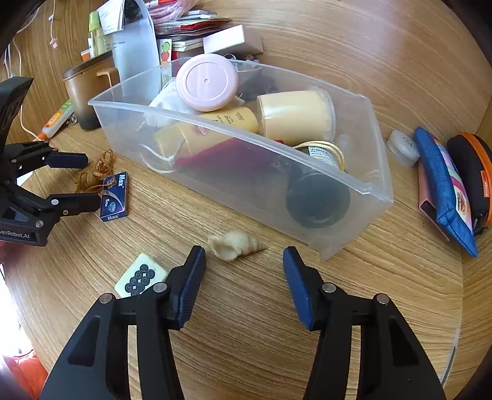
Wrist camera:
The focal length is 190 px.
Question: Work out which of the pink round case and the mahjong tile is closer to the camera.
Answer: the mahjong tile

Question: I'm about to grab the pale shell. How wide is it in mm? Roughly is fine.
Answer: 19 mm

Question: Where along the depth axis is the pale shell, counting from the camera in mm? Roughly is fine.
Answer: 123 mm

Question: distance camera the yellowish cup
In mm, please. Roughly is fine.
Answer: 149 mm

